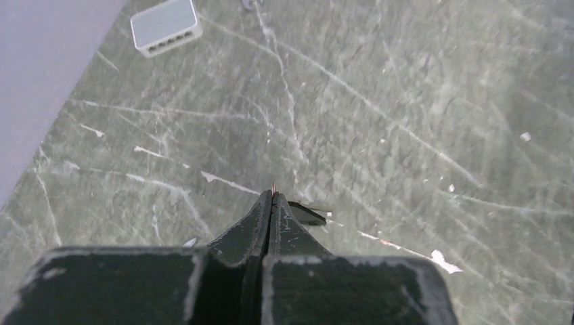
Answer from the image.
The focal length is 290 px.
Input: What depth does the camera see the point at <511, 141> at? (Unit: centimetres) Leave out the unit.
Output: 33.7
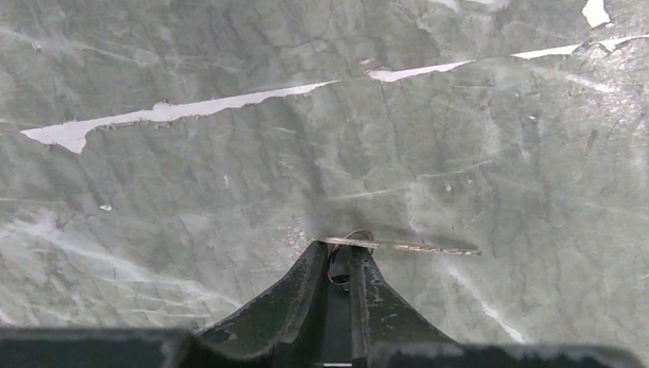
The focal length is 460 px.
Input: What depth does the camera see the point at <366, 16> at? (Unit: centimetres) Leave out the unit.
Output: 12.8
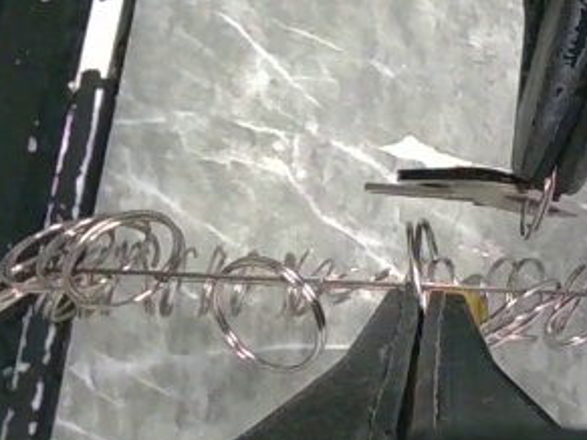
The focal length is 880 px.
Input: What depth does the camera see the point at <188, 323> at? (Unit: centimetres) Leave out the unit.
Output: 33.9
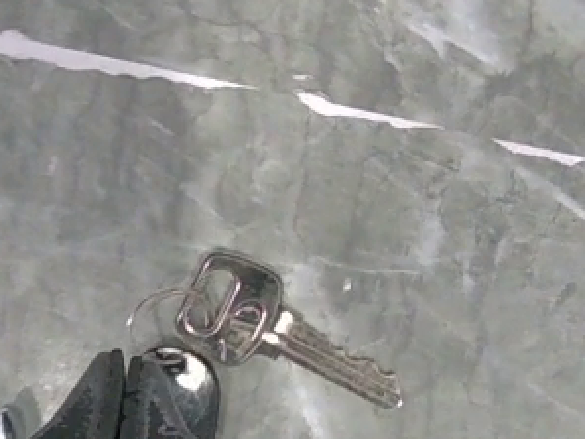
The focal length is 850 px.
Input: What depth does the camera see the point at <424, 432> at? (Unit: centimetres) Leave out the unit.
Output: 19.2
